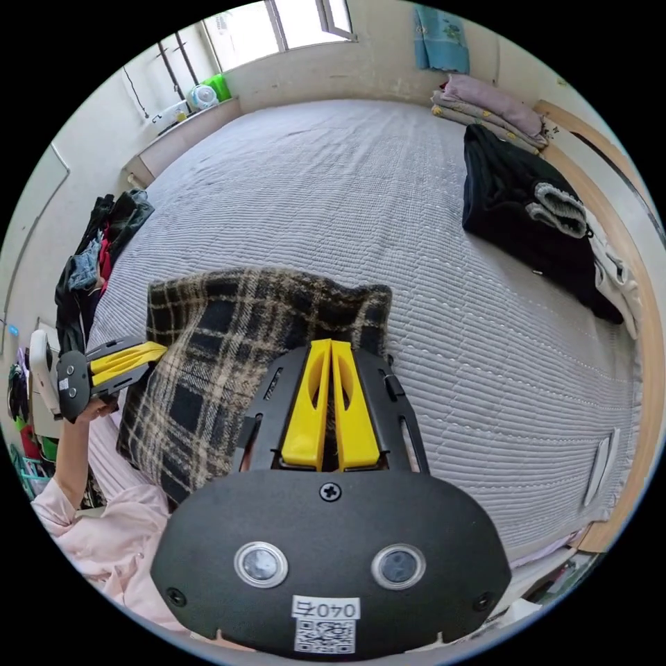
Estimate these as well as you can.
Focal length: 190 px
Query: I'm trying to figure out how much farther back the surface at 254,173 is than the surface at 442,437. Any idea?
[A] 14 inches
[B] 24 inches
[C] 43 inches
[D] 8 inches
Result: D
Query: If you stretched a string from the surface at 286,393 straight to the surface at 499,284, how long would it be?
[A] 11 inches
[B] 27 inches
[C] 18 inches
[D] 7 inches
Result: A
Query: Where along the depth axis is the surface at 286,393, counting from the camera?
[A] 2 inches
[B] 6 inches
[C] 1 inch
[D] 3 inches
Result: D
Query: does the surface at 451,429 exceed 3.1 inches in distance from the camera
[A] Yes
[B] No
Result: A
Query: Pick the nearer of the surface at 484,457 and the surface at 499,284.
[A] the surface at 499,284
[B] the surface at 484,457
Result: B
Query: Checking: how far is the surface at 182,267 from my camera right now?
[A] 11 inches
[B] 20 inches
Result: A
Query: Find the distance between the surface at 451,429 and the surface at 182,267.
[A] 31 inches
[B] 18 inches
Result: B
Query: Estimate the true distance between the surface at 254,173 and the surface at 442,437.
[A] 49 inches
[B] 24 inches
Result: B
